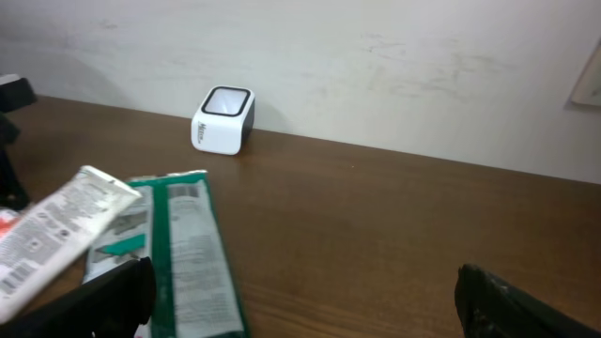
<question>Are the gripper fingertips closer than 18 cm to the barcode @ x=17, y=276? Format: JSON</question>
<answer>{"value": false}</answer>
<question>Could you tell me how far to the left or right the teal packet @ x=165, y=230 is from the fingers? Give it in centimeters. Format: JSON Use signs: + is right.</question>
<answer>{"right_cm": -15.6}</answer>
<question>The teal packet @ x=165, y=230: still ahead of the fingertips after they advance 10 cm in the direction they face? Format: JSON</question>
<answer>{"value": true}</answer>
